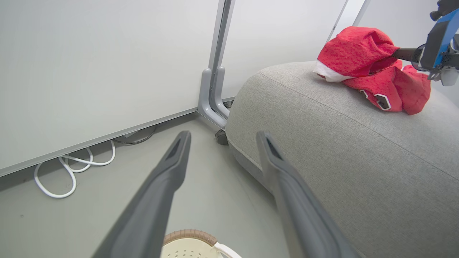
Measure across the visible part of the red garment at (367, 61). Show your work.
Real size ~ 20.9 cm
Edges: (338, 34), (420, 110)
Size in pixels = sqrt((420 - 338)**2 + (110 - 34)**2) = 112 px
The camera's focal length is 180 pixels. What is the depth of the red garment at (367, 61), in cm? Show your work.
Distance from the camera = focal length * real size / size in pixels = 180 * 20.9 / 112 = 33.6 cm
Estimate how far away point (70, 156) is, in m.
0.480
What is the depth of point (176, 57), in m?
0.526
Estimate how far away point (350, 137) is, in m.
0.302
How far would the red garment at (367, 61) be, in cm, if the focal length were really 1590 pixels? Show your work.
Distance from the camera = focal length * real size / size in pixels = 1590 * 20.9 / 112 = 296.7 cm
